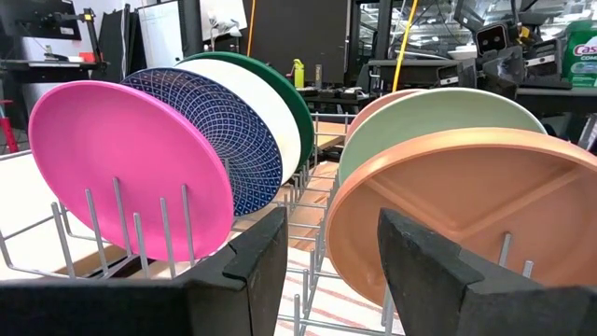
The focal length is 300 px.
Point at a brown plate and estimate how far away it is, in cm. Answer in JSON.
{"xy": [486, 182], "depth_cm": 18.7}
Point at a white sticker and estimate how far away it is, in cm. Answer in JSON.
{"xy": [65, 31], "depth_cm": 270.4}
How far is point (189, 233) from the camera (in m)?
0.300
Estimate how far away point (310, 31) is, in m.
3.395
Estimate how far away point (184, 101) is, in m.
0.320
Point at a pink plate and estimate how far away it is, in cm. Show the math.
Location: (108, 133)
Endpoints: (37, 103), (226, 234)
Span in the image = √((226 - 37)² + (234 - 103)²) = 230 px
True span ≈ 19.4 cm
Distance = focal length × true span / span in the image = 300 × 19.4 / 230 = 25.3 cm
